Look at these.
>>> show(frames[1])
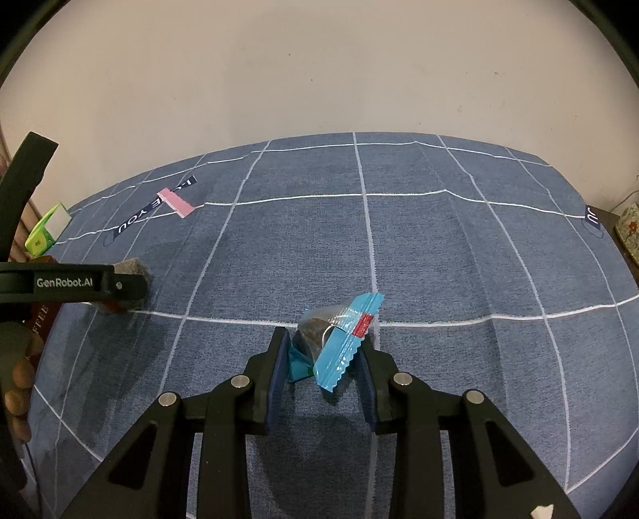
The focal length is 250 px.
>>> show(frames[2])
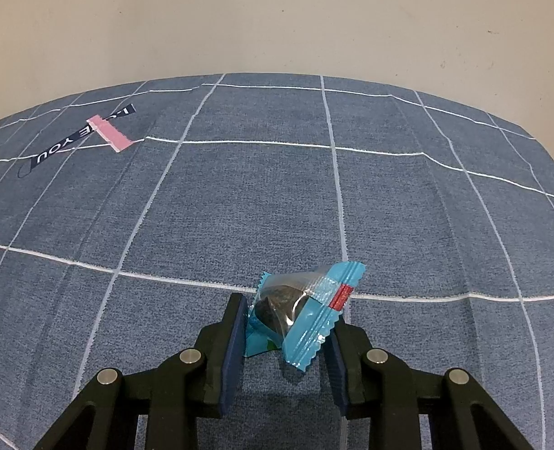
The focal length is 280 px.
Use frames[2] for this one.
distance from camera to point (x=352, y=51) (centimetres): 29
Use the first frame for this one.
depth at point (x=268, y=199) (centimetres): 23
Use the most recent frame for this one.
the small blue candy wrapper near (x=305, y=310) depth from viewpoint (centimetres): 9
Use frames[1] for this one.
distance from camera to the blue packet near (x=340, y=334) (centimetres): 10
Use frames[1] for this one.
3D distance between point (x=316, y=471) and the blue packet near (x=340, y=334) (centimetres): 7
